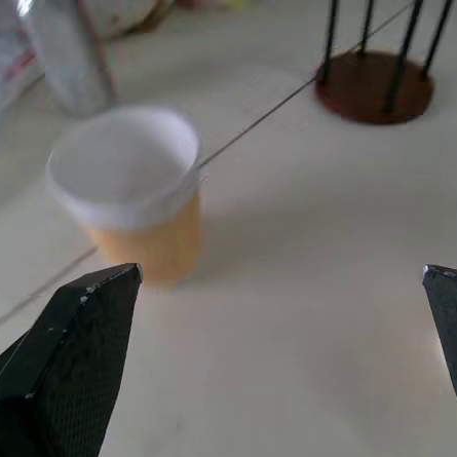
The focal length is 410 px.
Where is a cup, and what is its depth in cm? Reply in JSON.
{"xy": [122, 172], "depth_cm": 22.5}
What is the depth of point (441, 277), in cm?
9.2
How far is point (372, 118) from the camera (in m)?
0.32
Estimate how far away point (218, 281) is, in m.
0.25
